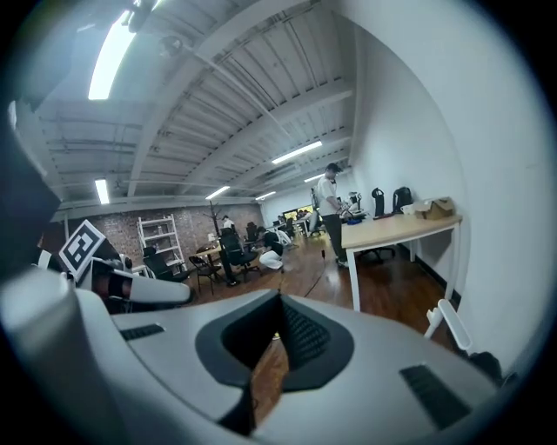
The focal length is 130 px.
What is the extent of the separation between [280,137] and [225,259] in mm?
3226

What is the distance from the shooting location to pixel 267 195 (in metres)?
5.804

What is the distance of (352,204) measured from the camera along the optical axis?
3677 millimetres

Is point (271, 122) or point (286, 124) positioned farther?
point (286, 124)

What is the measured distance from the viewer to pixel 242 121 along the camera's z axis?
84.88 inches

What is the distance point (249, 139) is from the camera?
7.586ft

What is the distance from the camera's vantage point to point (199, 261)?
85.55 inches

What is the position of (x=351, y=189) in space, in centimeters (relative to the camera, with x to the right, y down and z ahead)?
(303.2, -129.8, 494.2)

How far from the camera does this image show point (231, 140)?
97.82 inches

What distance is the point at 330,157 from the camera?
475.9 centimetres

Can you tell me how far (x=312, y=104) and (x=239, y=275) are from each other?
373.3 cm

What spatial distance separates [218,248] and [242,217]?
2805 mm

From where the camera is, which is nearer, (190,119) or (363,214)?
(190,119)

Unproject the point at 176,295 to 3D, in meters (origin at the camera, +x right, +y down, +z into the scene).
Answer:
(-0.121, 0.090, 0.121)

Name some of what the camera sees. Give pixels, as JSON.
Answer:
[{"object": "handle", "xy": [454, 324]}]

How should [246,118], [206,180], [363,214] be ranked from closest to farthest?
1. [246,118]
2. [363,214]
3. [206,180]

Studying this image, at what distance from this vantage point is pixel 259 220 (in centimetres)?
595.7

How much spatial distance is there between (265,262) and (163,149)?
3.206 m
